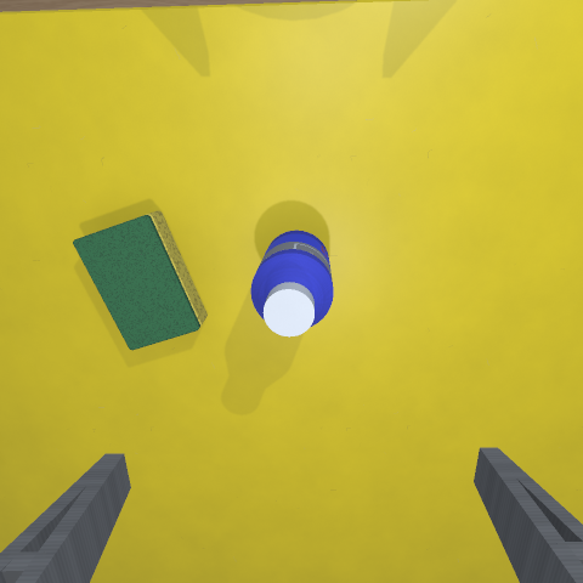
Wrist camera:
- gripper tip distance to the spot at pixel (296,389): 301 mm
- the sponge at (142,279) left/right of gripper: Left
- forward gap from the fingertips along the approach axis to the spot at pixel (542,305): 252 mm
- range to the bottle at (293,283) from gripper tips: 157 mm
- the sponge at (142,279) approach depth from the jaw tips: 233 mm
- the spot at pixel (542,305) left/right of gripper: Right
